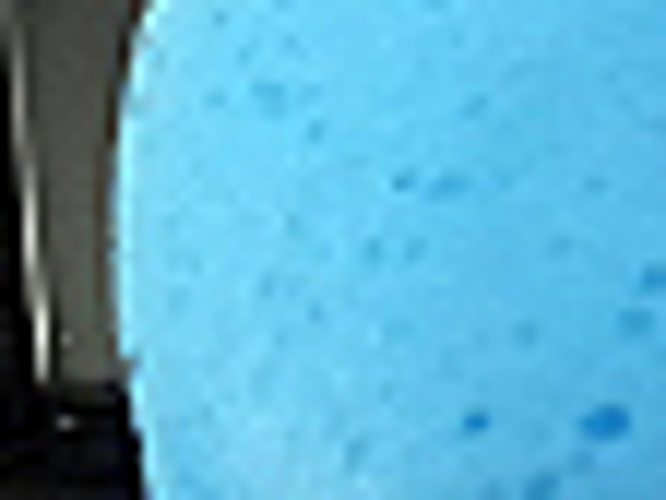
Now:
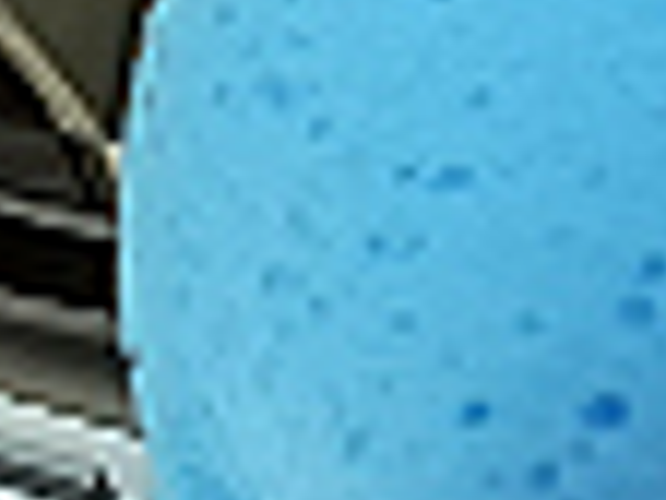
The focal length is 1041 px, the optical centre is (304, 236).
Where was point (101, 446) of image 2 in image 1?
out of view
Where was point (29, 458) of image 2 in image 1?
out of view
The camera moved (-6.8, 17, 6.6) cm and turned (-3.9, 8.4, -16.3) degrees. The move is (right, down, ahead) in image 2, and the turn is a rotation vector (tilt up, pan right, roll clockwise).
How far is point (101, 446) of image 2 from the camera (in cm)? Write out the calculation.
In image 1: out of view, so can't triangulate
Depth by eye ≈ 43.0 cm
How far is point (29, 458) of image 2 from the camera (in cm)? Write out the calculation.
In image 1: out of view, so can't triangulate
Depth by eye ≈ 43.9 cm
